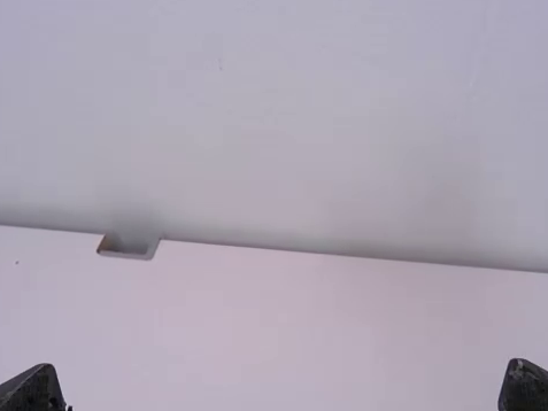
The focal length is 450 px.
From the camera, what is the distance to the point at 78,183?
0.50 metres

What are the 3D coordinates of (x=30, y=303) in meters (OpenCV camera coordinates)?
(-0.242, 0.098, 0.444)

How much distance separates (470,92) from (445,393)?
0.825ft

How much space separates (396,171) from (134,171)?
26.7 centimetres

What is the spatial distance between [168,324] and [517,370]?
378 millimetres

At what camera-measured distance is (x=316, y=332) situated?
16.43 inches

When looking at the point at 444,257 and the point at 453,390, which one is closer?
the point at 453,390

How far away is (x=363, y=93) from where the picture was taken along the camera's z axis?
38.4cm

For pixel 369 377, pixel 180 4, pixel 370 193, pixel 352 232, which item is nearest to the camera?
pixel 180 4

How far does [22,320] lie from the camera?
428 millimetres

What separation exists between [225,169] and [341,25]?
0.18m

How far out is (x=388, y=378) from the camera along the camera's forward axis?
0.38m

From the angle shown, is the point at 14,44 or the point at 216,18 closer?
the point at 216,18

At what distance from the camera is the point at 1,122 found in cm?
46.0

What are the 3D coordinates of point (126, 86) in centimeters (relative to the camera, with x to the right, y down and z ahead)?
(-13.3, -10.7, 41.2)

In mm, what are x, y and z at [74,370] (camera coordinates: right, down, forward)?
(-175, 144, 389)

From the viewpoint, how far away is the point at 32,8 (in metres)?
0.38

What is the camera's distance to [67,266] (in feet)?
1.57

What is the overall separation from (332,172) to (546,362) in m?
0.26

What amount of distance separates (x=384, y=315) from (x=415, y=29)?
25.5cm

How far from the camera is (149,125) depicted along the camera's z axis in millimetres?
437

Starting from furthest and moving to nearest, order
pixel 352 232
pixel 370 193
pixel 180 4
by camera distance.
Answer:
1. pixel 352 232
2. pixel 370 193
3. pixel 180 4

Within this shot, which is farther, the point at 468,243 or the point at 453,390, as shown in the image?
the point at 468,243
